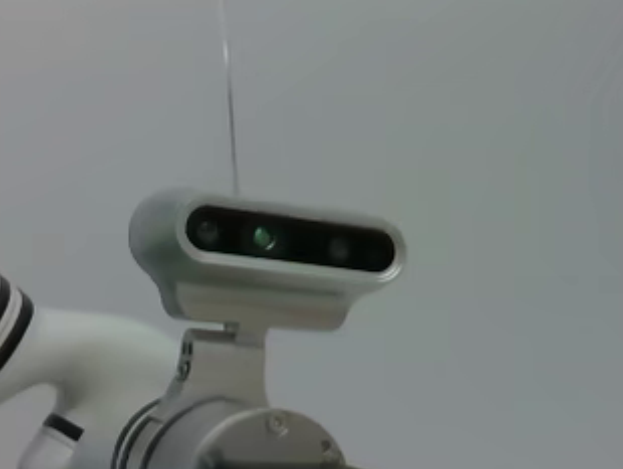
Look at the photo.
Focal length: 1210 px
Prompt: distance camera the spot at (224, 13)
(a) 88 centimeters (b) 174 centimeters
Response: a

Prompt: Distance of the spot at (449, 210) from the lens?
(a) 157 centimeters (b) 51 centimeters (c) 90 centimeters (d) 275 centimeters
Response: c

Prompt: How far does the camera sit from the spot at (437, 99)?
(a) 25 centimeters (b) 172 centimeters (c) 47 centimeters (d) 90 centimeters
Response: d

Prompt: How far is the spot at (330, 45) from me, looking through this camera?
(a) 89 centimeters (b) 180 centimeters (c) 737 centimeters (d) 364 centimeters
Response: a

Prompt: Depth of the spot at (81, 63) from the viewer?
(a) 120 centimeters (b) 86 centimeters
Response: b

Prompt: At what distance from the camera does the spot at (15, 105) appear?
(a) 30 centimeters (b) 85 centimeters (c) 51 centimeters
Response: b

